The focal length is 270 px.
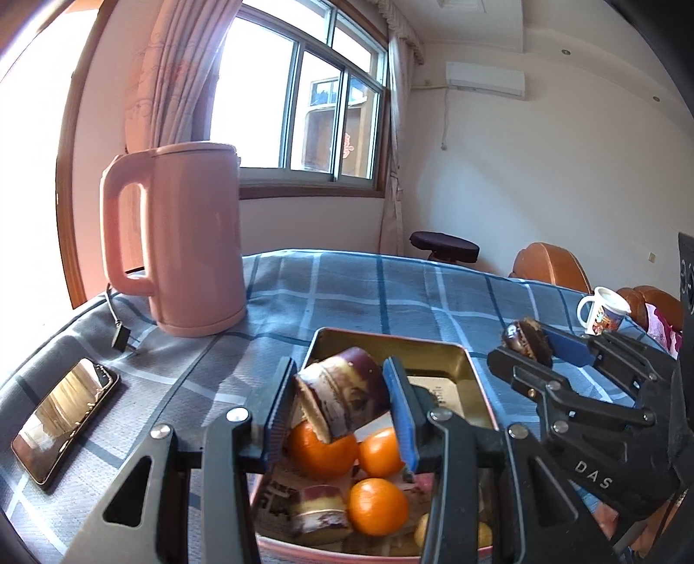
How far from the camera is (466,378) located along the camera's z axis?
0.226 m

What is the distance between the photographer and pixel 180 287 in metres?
0.272

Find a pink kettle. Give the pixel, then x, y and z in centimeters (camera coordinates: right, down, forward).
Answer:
[187, 242], at (-17.2, -6.1, 26.1)

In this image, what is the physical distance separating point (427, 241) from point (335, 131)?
3.631 feet

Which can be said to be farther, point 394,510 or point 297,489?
point 297,489

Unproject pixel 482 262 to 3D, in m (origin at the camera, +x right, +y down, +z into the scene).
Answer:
(1.391, -0.333, 2.305)

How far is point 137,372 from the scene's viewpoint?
21.3 cm

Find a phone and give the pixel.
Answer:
(65, 421)

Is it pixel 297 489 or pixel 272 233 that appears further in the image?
pixel 272 233

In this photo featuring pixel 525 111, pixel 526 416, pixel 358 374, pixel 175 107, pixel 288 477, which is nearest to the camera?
pixel 358 374

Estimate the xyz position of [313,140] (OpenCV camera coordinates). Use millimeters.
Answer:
(-167, -1031, 1527)

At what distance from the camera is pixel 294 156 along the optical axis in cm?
143.0

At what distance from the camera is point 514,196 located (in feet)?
6.325

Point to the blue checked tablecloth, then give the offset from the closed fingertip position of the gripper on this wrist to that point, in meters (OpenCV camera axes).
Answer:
(369,295), offset (0.045, -0.037, 0.266)

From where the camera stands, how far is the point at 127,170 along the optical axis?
0.189m

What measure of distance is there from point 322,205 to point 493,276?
1372mm

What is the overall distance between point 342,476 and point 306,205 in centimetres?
152.9

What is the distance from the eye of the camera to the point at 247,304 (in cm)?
38.2

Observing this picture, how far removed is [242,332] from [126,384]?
159 mm

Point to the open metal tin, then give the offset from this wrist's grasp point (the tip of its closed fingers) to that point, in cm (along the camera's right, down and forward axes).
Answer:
[390, 341], offset (4.9, 0.7, 11.6)

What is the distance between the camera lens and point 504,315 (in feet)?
1.285
